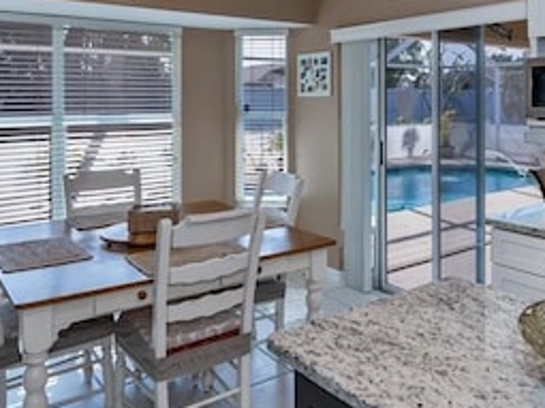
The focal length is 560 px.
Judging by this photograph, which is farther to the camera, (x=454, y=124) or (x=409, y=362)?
(x=454, y=124)

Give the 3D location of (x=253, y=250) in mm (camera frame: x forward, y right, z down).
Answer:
(2415, -63, 178)

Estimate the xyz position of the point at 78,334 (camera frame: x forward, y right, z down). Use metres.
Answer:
(2.62, -0.80, 0.53)

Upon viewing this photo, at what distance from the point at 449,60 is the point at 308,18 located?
133cm

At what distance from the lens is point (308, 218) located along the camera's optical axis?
15.5ft

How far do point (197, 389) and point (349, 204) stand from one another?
1828 millimetres

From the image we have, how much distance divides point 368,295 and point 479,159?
135 centimetres

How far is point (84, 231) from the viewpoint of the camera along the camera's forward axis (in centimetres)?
319

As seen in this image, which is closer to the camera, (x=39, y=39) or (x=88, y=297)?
(x=88, y=297)

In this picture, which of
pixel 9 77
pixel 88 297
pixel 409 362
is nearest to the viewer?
pixel 409 362

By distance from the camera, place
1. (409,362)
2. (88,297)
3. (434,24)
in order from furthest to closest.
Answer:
(434,24)
(88,297)
(409,362)

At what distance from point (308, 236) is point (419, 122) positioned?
1.55 m

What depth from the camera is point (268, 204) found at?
15.6ft

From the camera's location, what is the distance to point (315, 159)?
4.62m

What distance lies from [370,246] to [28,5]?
293cm

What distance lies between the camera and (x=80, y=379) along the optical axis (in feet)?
11.0

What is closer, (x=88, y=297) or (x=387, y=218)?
(x=88, y=297)

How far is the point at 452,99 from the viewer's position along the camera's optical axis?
12.2 feet

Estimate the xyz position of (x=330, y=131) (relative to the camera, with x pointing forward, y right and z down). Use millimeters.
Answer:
(4438, 482, -599)

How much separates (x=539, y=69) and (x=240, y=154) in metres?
2.86

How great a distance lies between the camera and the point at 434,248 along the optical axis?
3919mm

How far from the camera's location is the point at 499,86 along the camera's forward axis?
3489mm

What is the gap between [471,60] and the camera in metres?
3.57
